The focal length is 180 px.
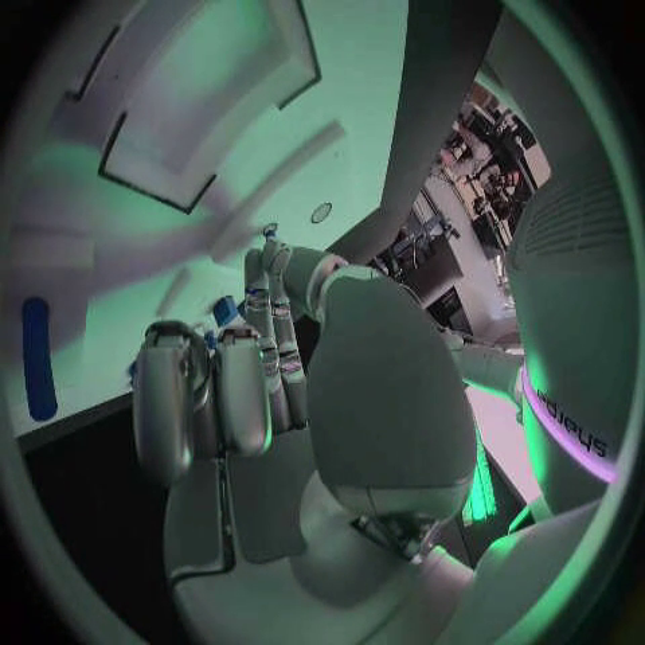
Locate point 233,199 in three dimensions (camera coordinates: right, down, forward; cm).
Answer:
(-4.8, -5.5, 8.7)

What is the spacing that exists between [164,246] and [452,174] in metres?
3.168

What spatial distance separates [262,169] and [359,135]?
7.2cm

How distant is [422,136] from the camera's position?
14.0 cm

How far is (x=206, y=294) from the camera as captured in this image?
146mm

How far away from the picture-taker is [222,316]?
6.48 inches

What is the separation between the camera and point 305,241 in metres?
0.185

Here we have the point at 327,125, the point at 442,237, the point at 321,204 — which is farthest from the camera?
the point at 442,237

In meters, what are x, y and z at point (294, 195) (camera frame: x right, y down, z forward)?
(-0.016, -0.071, 0.116)

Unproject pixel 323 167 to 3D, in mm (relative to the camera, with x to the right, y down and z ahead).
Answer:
(4, -86, 109)

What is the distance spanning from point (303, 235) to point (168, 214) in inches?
4.93

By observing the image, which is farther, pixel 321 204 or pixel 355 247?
pixel 355 247

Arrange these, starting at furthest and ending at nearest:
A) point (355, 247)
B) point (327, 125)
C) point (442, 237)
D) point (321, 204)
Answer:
point (442, 237), point (355, 247), point (321, 204), point (327, 125)

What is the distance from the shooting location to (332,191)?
14.0 centimetres

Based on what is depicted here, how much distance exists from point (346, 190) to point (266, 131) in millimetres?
104

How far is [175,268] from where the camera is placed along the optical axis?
96mm

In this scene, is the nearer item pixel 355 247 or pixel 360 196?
pixel 360 196

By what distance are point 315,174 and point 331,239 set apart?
0.128m

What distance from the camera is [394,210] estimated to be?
1.010 ft

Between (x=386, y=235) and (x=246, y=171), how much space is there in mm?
444

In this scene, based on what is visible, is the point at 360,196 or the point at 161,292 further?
the point at 360,196

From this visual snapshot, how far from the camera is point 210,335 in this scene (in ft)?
0.632

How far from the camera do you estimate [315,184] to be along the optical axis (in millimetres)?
119
